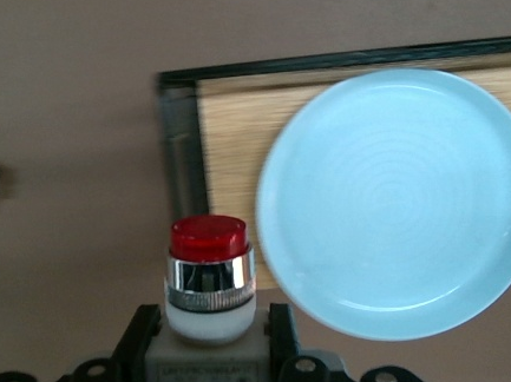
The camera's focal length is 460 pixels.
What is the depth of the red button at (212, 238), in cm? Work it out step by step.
Real span ≈ 2.2 cm
Opposite edges: (171, 238), (246, 238)
Apparent span = 246 − 171 = 75 px
Distance from the camera = focal length × real span / apparent span = 460 × 2.2 / 75 = 13.5 cm
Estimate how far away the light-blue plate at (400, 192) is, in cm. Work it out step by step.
Real span ≈ 18.7 cm
Opposite edges: (399, 70), (399, 340)
Apparent span = 340 − 70 = 270 px
Distance from the camera = focal length × real span / apparent span = 460 × 18.7 / 270 = 31.9 cm
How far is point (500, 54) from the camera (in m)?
0.300
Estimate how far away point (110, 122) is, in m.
0.475
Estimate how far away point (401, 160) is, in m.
0.311
